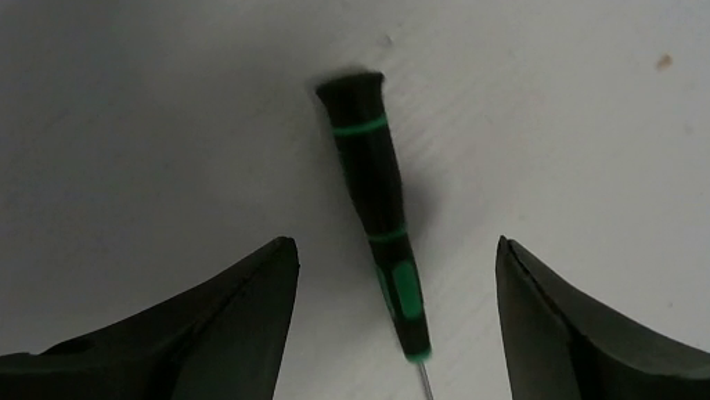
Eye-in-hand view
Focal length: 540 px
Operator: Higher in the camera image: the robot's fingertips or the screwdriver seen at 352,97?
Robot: the screwdriver seen at 352,97
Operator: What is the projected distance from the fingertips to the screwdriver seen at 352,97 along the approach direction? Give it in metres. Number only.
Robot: 0.032
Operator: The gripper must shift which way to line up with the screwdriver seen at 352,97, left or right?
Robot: left
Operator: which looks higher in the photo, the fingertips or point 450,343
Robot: the fingertips
